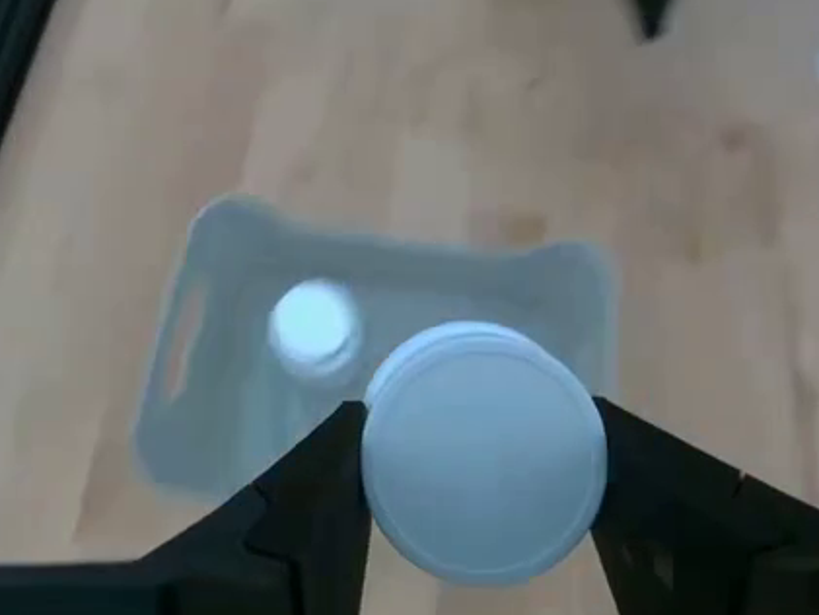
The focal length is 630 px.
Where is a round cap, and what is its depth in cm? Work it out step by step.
Pixel: (485, 450)
Edges: (484, 324), (484, 584)
Size in pixels = 584 − 324 = 260 px
Real size ≈ 3.8 cm
Depth = focal length × real size / size in pixels = 630 × 3.8 / 260 = 9.2 cm
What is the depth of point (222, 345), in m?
0.34
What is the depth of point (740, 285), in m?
0.37
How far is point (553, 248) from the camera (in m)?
0.30
